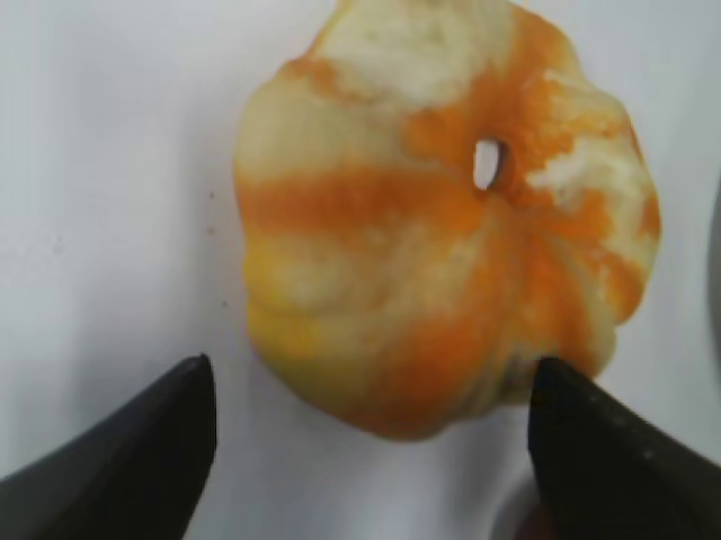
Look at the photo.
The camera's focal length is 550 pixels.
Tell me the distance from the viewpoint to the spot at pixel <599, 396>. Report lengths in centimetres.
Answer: 9.9 cm.
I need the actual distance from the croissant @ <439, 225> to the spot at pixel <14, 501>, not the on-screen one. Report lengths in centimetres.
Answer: 7.5 cm.
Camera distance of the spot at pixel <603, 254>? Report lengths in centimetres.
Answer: 12.7 cm.
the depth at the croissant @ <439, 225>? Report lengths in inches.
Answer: 4.0 in.
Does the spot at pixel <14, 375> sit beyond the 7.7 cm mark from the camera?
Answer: Yes.
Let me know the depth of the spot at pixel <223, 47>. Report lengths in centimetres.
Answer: 11.3 cm.
